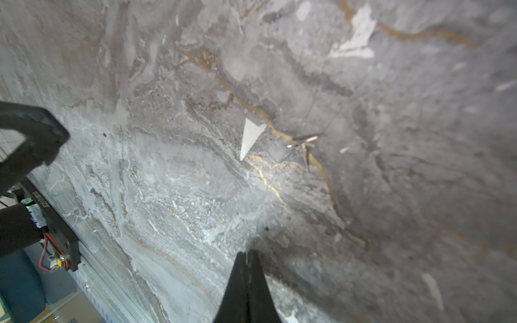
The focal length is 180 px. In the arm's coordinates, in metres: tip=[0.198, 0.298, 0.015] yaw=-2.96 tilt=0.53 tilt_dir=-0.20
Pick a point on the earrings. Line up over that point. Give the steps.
Earrings: at (303, 144)
Where the gripper would land: (253, 256)
Offset right in the image ≈ 0.022 m
Offset up in the image ≈ 0.061 m
Image right, in the arm's axes = (cos(yaw), sin(yaw)) = (cos(-2.96), sin(-2.96)) = (-0.984, -0.181)
Image up, in the arm's axes = (-sin(yaw), cos(yaw)) = (0.181, -0.984)
Move = offset right · image right + offset up · image up = 0.022 · (-0.984, -0.181) + 0.061 · (0.181, -0.984) = (-0.011, -0.064) m
Goal = tip + move = (0.198, 0.298) + (-0.011, -0.064) = (0.187, 0.234) m
Length of the move = √((-0.011)² + (-0.064)²) = 0.065 m
Lined up before moving (within 0.02 m)? 0.065 ≥ 0.02, so no
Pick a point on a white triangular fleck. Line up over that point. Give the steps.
White triangular fleck: at (250, 136)
Where the gripper would land: (253, 256)
Offset right in the image ≈ -0.002 m
Offset up in the image ≈ 0.062 m
Image right, in the arm's axes = (cos(yaw), sin(yaw)) = (cos(-2.96), sin(-2.96)) = (-0.984, -0.181)
Image up, in the arm's axes = (-sin(yaw), cos(yaw)) = (0.181, -0.984)
Move = offset right · image right + offset up · image up = -0.002 · (-0.984, -0.181) + 0.062 · (0.181, -0.984) = (0.013, -0.061) m
Goal = tip + move = (0.198, 0.298) + (0.013, -0.061) = (0.211, 0.237) m
Length of the move = √(0.013² + (-0.061)²) = 0.062 m
Lined up before moving (within 0.02 m)? 0.062 ≥ 0.02, so no
